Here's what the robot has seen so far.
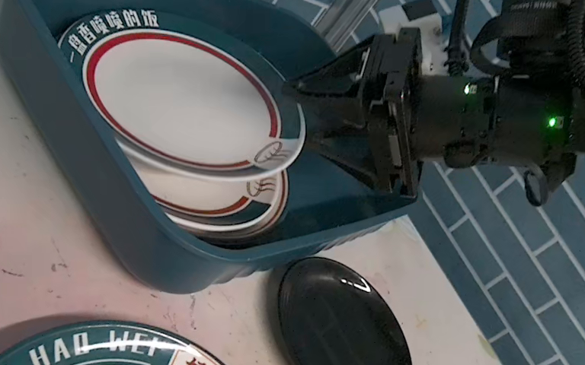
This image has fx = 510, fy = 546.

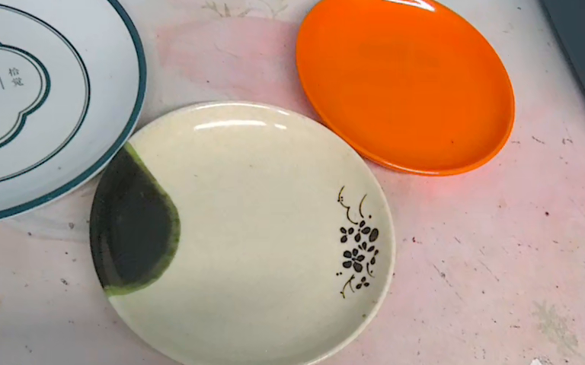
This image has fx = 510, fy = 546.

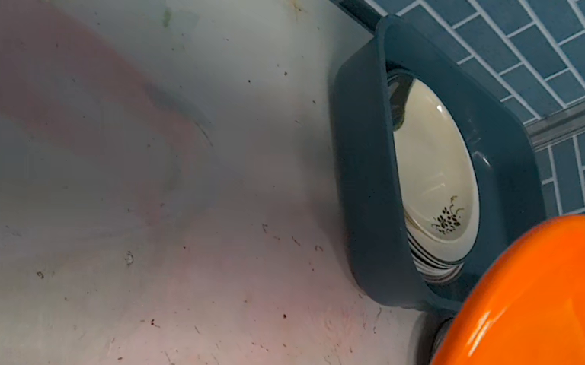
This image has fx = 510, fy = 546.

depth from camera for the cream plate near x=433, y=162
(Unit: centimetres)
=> 50.1 centimeters
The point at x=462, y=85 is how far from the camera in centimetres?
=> 56.7 centimeters
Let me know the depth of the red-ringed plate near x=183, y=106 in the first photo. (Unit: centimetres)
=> 46.1 centimeters
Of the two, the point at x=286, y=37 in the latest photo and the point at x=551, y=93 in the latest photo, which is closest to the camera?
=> The point at x=286, y=37 in the latest photo
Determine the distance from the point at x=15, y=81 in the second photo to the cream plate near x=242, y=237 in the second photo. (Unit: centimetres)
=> 14.9 centimeters
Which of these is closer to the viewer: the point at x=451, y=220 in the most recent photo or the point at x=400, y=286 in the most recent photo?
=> The point at x=400, y=286 in the most recent photo
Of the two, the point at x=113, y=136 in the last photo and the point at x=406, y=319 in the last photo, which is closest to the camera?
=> The point at x=113, y=136 in the last photo
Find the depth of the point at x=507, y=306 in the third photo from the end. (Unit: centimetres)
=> 66.5 centimeters
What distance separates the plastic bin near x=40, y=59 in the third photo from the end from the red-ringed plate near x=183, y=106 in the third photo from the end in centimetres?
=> 12.6 centimeters
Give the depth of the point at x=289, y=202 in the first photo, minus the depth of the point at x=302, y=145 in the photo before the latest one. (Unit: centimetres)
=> 19.5 centimeters
